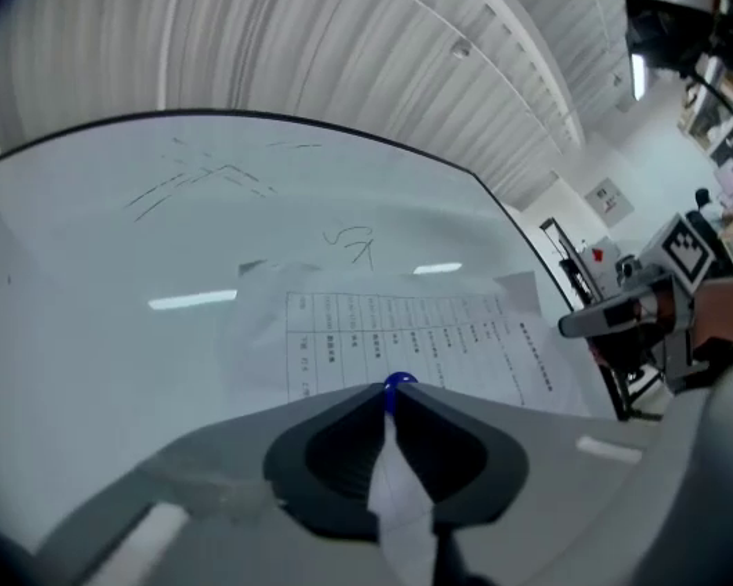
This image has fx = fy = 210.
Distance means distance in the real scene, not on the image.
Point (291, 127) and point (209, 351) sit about 31 cm from each other.
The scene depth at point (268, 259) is 14 cm.
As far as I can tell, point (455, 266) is 22 cm from the camera.
